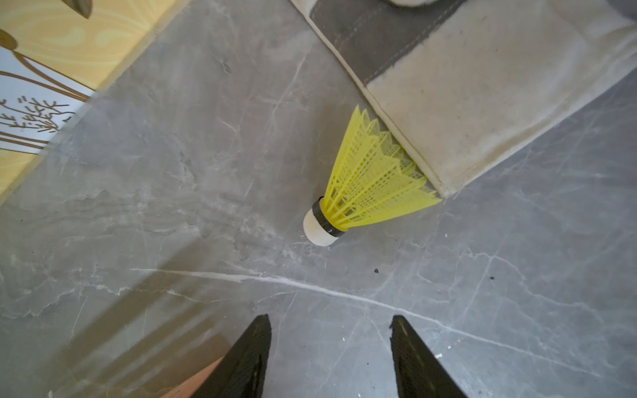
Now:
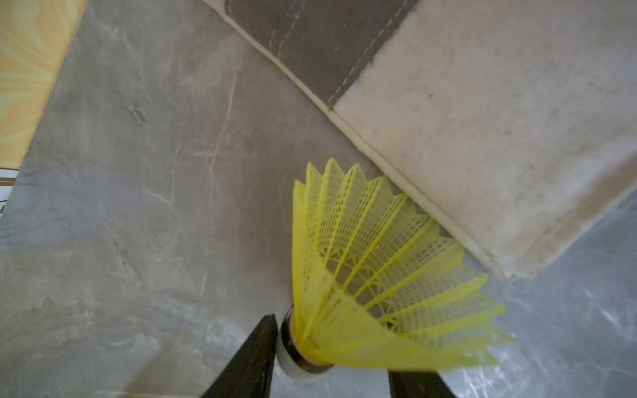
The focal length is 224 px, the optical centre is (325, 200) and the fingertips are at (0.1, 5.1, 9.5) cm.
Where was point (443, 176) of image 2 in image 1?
[421, 134]
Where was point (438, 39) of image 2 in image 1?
[431, 61]
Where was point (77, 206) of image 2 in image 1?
[154, 122]
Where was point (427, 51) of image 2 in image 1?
[424, 66]
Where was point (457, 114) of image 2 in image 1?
[435, 103]
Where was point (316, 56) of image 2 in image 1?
[362, 55]
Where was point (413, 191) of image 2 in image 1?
[403, 139]
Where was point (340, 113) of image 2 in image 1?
[369, 90]
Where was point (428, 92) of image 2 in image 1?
[421, 88]
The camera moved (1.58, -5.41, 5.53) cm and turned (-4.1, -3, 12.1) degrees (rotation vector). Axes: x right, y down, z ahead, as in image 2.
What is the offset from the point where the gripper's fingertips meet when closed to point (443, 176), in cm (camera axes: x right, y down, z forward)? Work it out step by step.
Same point in image 1: (421, 134)
Lens distortion: small
Without the rotation = (421, 134) rotated by (4.1, 3, -12.1) degrees = (419, 93)
Shift in y = 93 - 176 = -83 px
Pixels from centre = 93 - 200 = -107 px
Depth = (focal length * move down - pixels from centre * move ahead) / shift = (224 * (-5.41) - (-107) * 5.53) / (-83) = (-1211.84 - (-591.71)) / (-83) = -620.13 / (-83) = 7.5 cm
Right of the camera = (x - centre x) * depth / focal length = (443 - 325) * 7.5 / 224 = 4.0 cm
Down from the camera = (y - centre y) * depth / focal length = (176 - 200) * 7.5 / 224 = -0.8 cm
From the fingertips = (right, down, depth) - fingertips = (4.0, -0.8, 7.5) - (0.1, 5.1, 9.5) = (3.9, -5.9, -2.0) cm
Between the fingers? no
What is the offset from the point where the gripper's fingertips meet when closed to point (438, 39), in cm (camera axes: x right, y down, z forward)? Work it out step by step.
Same point in image 1: (431, 61)
Lens distortion: small, but non-square pixels can throw off triangulation
Estimated depth ~ 8.0 cm
Right of the camera ~ 4.0 cm
Down from the camera ~ -5.4 cm
From the fingertips = (right, down, depth) - fingertips = (4.0, -5.4, 8.0) - (0.1, 5.1, 9.5) = (3.9, -10.5, -1.5) cm
Between the fingers? no
